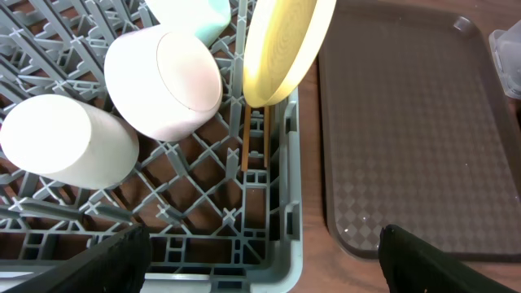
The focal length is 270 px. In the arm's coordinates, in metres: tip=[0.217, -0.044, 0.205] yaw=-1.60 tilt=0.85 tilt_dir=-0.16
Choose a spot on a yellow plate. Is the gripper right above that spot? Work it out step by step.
Yellow plate: pixel (290, 21)
Going straight down, the gripper lands at: (232, 247)
Gap right in the picture ~ 0.046 m
Gap up in the picture ~ 0.234 m
Picture right, in the arm's axes = (cos(yaw), sin(yaw)) = (cos(-1.60), sin(-1.60)) = (-0.029, -1.000)
Picture up, in the arm's axes = (-sin(yaw), cos(yaw)) = (1.000, -0.029)
Move = gap right * picture right + gap up * picture up = 0.046 * (-0.029, -1.000) + 0.234 * (1.000, -0.029) = (0.233, -0.053) m
Target = tip + move = (0.217, -0.044) + (0.233, -0.053) = (0.450, -0.097) m
Length of the move = sqrt(0.233**2 + (-0.053)**2) = 0.239 m
Lined up (within 0.02 m)? 0.239 >= 0.02, so no
